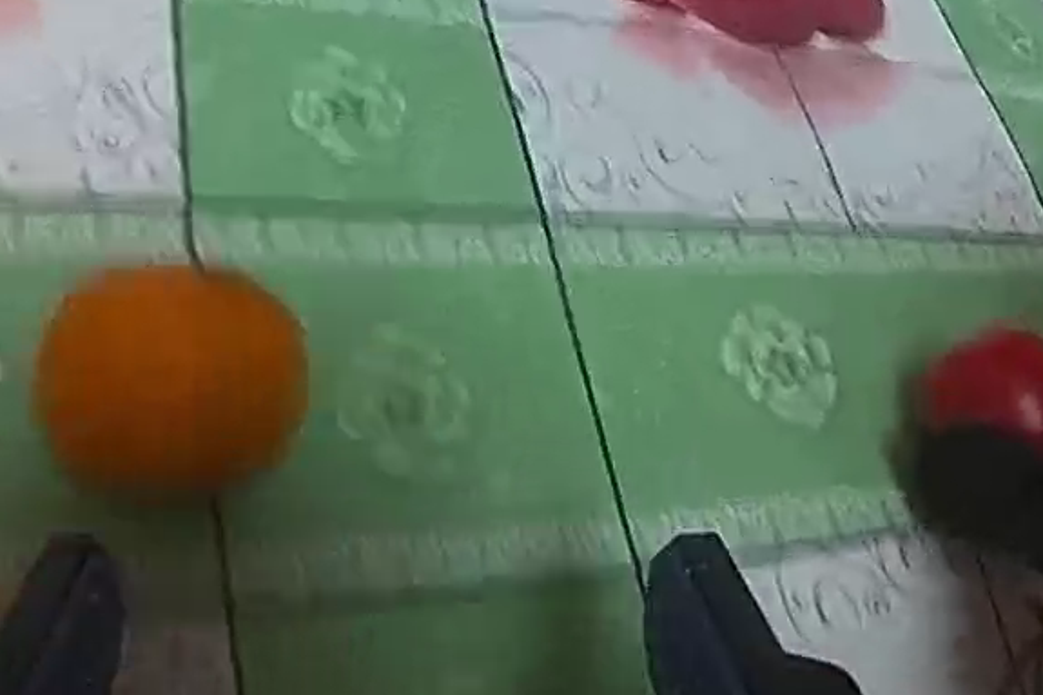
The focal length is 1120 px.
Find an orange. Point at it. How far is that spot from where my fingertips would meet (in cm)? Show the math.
Where the fingertips would meet: at (374, 557), depth: about 13.1 cm
Orange: at (171, 374), depth: about 11.7 cm
Forward = object depth - fingertip depth = 11.7 - 13.1 = -1.4 cm
Right of the fingertips: about -2.2 cm
Down from the fingertips: about -2.3 cm
Straight-line distance = sqrt(forward^2 + right^2 + down^2) = sqrt((-1.4)^2 + (-2.2)^2 + (-2.3)^2) = 3.5 cm
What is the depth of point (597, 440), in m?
0.159
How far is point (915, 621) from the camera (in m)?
0.156
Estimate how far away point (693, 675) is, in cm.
10.1
